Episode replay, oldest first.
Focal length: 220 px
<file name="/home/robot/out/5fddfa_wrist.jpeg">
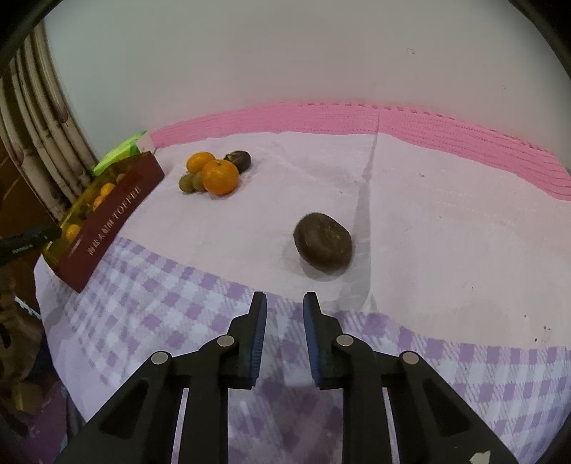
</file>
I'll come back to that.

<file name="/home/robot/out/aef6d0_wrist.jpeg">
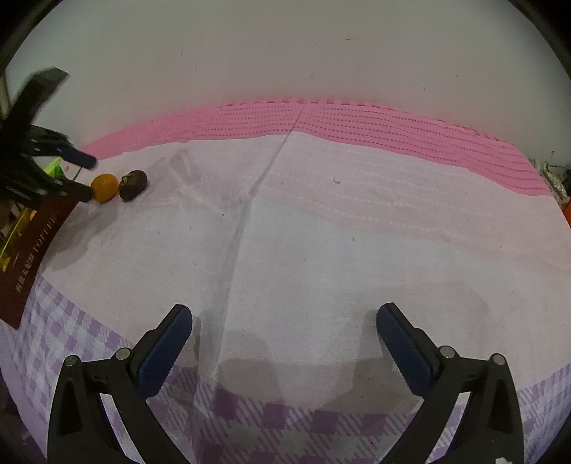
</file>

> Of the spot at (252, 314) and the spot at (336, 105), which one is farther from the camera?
the spot at (336, 105)
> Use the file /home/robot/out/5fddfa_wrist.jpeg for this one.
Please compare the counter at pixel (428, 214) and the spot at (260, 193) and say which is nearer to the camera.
the counter at pixel (428, 214)
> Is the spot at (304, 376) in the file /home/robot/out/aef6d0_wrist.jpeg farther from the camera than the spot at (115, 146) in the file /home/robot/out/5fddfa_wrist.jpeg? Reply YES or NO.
NO
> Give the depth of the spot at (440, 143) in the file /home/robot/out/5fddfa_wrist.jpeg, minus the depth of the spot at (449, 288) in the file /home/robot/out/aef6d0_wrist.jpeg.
117 millimetres
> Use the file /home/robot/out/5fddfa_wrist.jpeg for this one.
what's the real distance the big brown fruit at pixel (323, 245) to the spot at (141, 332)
155 millimetres
